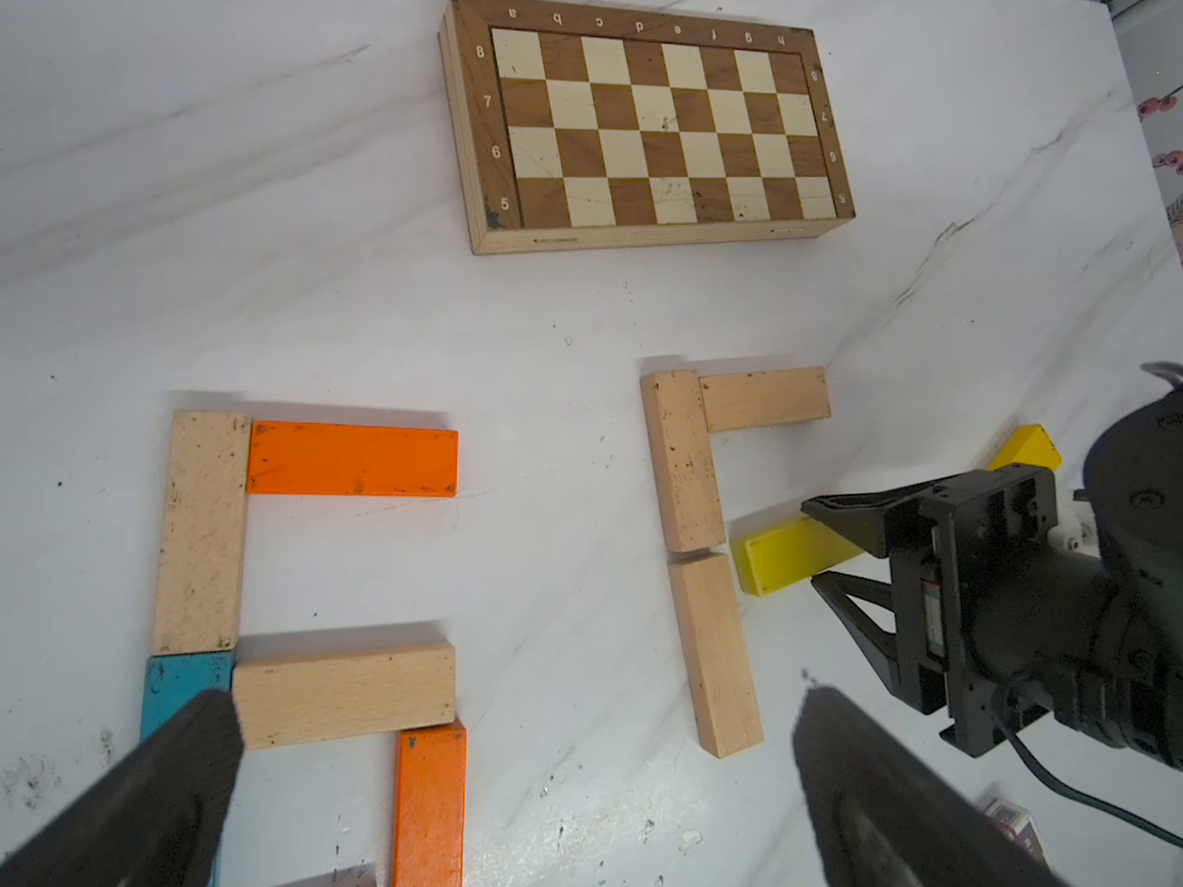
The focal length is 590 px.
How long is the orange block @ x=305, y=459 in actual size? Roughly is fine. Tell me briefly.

I'd guess 9 cm.

